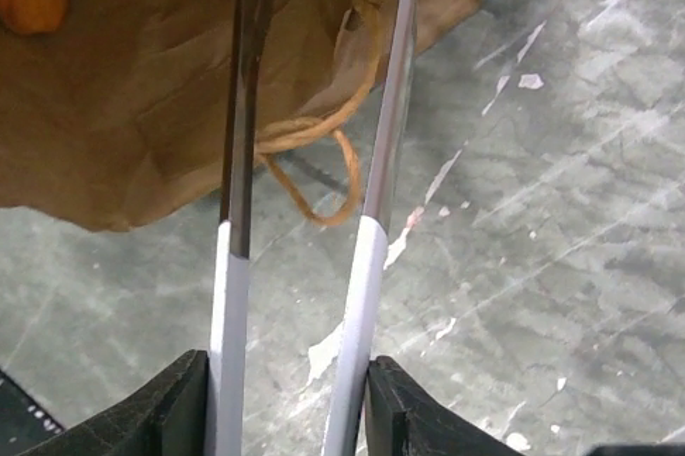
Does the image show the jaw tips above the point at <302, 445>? Yes.
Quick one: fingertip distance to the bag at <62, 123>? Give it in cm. About 18 centimetres from the bag at <62, 123>.
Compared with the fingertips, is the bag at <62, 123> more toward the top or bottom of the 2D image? The bag at <62, 123> is closer to the top edge than the fingertips.
